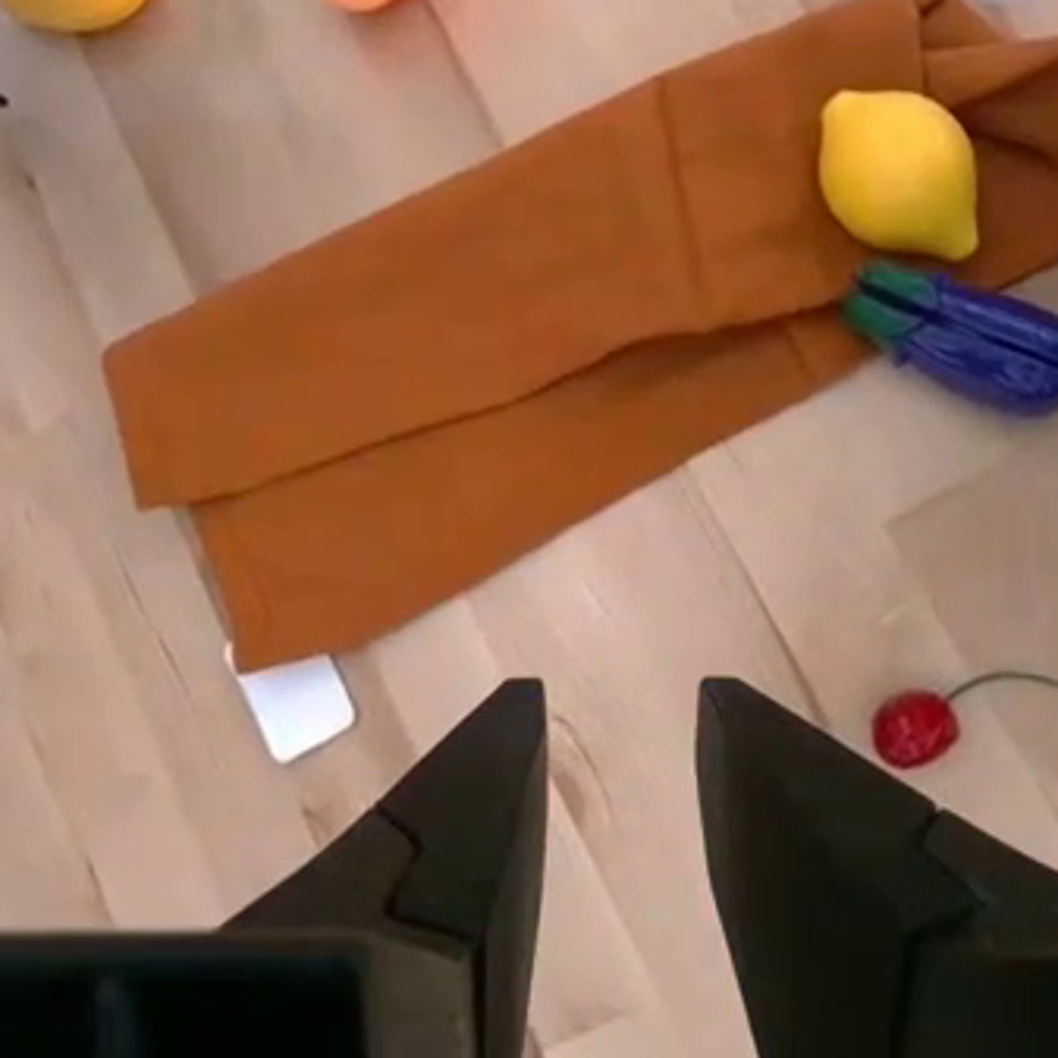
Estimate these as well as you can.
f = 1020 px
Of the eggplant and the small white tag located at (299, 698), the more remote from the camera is the small white tag.
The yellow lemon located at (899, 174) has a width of 46 millimetres.
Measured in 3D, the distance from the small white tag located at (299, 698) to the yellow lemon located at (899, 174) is 269 millimetres.
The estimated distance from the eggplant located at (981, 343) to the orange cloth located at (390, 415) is 201 millimetres.
